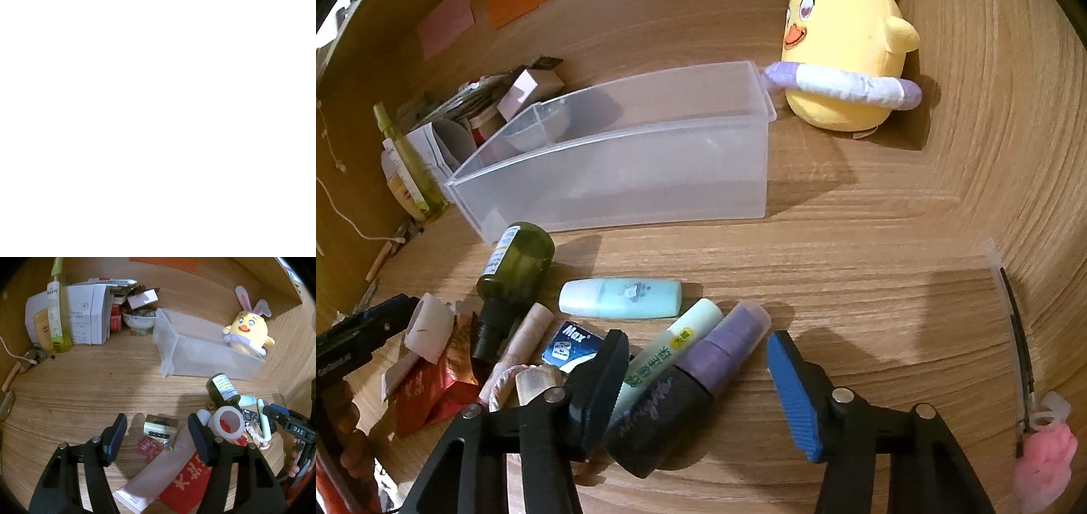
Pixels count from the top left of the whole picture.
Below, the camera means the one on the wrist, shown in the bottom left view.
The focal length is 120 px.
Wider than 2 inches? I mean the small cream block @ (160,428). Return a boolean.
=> false
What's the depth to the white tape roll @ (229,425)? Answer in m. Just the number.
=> 0.13
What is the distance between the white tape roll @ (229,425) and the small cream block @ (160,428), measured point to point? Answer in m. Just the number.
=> 0.09
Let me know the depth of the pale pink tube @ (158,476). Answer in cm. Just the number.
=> 9
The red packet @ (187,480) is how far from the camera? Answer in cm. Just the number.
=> 9
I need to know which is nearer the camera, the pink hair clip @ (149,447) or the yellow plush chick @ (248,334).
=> pink hair clip
